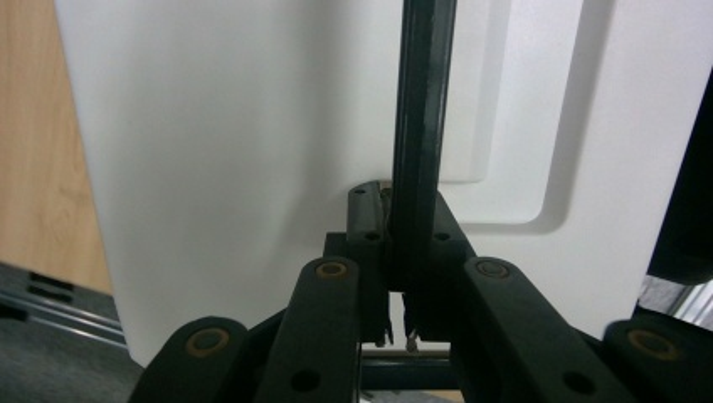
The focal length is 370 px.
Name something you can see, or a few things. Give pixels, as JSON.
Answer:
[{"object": "dark handle bar", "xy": [421, 126]}]

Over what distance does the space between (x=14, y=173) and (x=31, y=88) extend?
7.2 centimetres

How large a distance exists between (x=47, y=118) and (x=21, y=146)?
34 millimetres

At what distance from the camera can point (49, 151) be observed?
28.8cm

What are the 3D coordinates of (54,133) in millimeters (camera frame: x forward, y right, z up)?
(284, -237, 54)

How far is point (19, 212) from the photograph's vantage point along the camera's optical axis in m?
0.30

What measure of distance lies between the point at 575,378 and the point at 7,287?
1.11m

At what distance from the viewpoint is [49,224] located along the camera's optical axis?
0.30 meters

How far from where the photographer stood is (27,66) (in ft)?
0.89

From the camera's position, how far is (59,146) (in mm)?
287

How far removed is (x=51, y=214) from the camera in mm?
302

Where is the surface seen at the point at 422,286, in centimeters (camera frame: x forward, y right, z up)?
(8.0, 1.4, -1.8)

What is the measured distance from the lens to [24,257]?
313 mm

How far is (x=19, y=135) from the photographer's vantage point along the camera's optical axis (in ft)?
0.93
